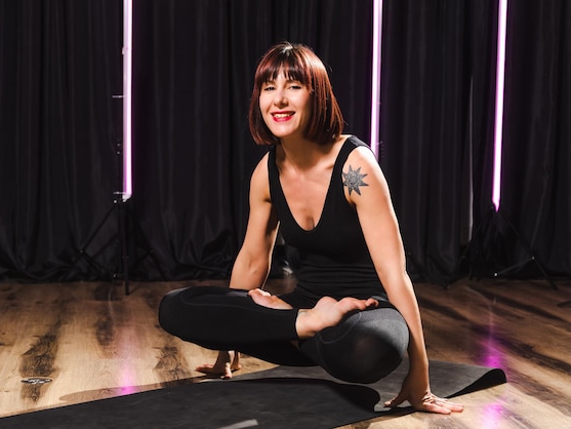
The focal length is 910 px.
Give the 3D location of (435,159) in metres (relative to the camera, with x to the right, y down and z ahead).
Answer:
(0.83, -0.30, 5.06)

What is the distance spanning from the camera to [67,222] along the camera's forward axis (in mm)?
4758

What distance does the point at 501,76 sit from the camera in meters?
4.95

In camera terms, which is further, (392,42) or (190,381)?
(392,42)

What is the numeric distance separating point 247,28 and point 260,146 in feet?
2.08

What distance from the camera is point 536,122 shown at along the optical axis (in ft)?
16.9

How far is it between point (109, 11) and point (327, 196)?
8.76 feet

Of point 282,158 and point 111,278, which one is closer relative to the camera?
point 282,158

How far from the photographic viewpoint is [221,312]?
93.0 inches

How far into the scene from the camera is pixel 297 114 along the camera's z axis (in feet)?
7.77

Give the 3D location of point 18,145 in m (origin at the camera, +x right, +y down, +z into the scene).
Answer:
(-1.36, -0.35, 4.67)

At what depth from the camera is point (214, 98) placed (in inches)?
192

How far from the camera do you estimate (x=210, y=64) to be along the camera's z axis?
4859 millimetres

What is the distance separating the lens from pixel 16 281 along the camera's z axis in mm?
4698

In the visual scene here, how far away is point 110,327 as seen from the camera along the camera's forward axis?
11.7 ft

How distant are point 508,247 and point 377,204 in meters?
3.07

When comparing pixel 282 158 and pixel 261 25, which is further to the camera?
pixel 261 25

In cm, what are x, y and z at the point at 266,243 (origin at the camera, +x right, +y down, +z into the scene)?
(-6, 9, 267)

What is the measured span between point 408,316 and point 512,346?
3.80 feet

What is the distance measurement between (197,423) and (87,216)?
2753 millimetres

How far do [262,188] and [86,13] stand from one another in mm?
2459
